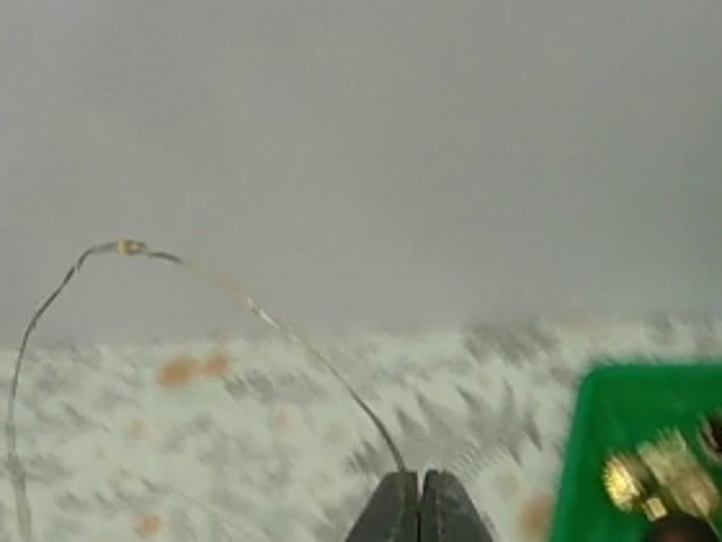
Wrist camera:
A string stretched from the surface at column 651, row 148 to the surface at column 70, row 303 would measure 55.4cm.
The surface at column 651, row 148 is at a depth of 65.5cm.
Judging by eye, the surface at column 498, row 329 is 82.0cm from the camera.
Measured from the camera, the surface at column 426, row 527 is 11.6cm away.
